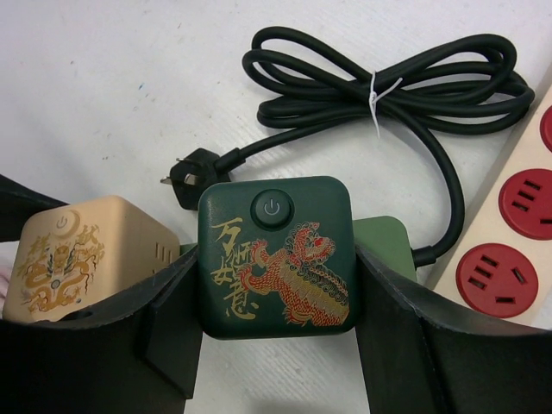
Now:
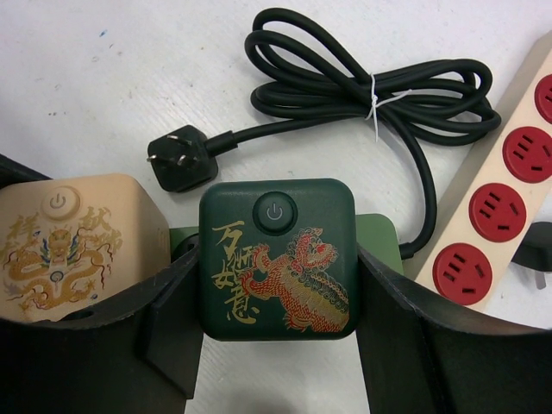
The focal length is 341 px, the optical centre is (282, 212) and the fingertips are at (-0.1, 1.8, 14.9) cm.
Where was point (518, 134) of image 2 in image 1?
out of view
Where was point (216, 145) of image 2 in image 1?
[224, 162]
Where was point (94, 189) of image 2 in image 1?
[91, 210]
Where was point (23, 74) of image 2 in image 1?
[86, 130]
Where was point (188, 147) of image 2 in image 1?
[200, 168]
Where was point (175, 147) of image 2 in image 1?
[189, 169]
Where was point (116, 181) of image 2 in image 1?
[108, 201]
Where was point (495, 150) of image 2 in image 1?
[530, 131]
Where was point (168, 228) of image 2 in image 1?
[178, 245]
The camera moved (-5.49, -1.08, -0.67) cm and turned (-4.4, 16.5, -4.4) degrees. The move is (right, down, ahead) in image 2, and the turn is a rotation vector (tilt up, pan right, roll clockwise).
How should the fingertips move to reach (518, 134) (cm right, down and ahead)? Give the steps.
Match in image 1: out of view, so can't triangulate
Depth ≈ 21.4 cm
Right of the camera ≈ 15.1 cm
Down from the camera ≈ -5.0 cm
Offset = (right, down, depth) − fingertips = (15.1, -5.0, 21.4) − (-0.1, 1.8, 14.9) = (15.2, -6.8, 6.5) cm
Between the fingers? no
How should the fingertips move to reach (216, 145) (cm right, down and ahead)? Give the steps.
Match in image 1: (224, 162)
Lens distortion: small
Corrected for the turn = (224, 162) rotated by (4.4, -16.5, 4.4) degrees = (119, 120)
Disparity in x = 119 − 216 = -97 px
Pixels from centre = 119 − 282 = -163 px
Depth = (focal length × move right − pixels from centre × move ahead) ÷ disparity = (341 × (-5.49) − (-163) × (-0.67)) ÷ (-97) = (-1872.09 − 109.21) ÷ (-97) = -1981.3 ÷ (-97) = 20.4 cm
Right of the camera = (x − centre x) × depth ÷ focal length = (216 − 282) × 20.4 ÷ 341 = -3.9 cm
Down from the camera = (y − centre y) × depth ÷ focal length = (145 − 212) × 20.4 ÷ 341 = -4.0 cm
Offset = (right, down, depth) − fingertips = (-3.9, -4.0, 20.4) − (-0.1, 1.8, 14.9) = (-3.8, -5.8, 5.5) cm
Between the fingers? no
